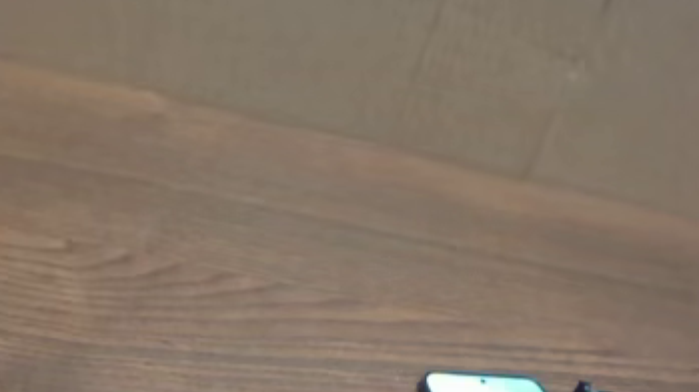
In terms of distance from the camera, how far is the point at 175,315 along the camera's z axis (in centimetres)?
35.0

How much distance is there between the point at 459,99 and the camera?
2.083 ft

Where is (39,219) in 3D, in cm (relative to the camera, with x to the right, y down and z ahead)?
(-19.1, 1.4, 38.1)

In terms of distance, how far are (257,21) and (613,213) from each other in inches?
15.38

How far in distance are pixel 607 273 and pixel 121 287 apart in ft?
1.277

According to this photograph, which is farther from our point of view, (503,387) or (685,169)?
(685,169)

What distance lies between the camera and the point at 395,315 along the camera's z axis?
41.4cm

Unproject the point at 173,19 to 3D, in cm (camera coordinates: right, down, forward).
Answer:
(-15.7, -15.8, 56.2)

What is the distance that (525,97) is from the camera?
0.643 m

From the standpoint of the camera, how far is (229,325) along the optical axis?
357 millimetres

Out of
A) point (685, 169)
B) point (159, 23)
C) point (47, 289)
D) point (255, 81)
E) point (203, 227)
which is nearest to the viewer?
point (47, 289)

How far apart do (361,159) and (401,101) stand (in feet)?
0.240

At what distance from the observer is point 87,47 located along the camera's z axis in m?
0.562

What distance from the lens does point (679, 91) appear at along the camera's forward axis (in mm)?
662

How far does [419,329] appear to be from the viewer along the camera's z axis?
410 millimetres

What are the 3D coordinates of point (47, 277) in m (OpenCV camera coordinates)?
(-0.167, 0.045, 0.341)

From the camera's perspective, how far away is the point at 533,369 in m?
0.414

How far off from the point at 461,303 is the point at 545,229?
0.173m

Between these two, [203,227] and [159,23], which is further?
[159,23]

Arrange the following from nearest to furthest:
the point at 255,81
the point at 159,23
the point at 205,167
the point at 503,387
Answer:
the point at 503,387
the point at 205,167
the point at 159,23
the point at 255,81

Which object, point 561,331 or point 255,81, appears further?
point 255,81

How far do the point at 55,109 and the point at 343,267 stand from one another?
10.55 inches

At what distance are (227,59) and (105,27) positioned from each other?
4.43 inches
